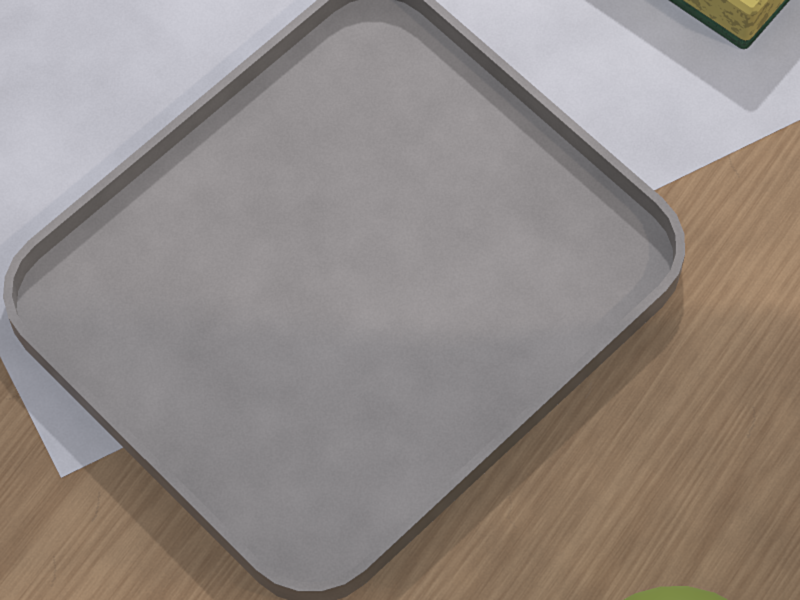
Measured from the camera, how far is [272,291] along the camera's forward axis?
0.942 m

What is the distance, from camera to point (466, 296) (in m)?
0.940

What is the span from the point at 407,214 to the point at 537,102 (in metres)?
0.066

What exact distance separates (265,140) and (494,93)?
91 millimetres

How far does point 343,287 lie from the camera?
3.092 feet

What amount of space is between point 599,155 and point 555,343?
7.6 cm

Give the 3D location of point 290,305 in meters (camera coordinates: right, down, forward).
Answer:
(-0.041, 0.002, 0.939)

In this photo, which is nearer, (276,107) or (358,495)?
(358,495)

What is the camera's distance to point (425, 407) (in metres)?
0.922

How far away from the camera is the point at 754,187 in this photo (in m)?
0.962

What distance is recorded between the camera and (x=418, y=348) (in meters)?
0.932

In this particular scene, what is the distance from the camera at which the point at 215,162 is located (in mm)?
965

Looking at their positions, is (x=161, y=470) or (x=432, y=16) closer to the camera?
(x=161, y=470)

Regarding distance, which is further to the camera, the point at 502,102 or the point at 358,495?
the point at 502,102

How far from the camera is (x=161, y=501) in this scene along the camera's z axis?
91.1 cm

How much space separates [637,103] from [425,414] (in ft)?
0.509

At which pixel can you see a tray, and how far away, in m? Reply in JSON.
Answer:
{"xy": [343, 287], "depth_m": 0.942}

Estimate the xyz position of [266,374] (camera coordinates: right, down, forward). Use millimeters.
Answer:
(-49, 27, 928)
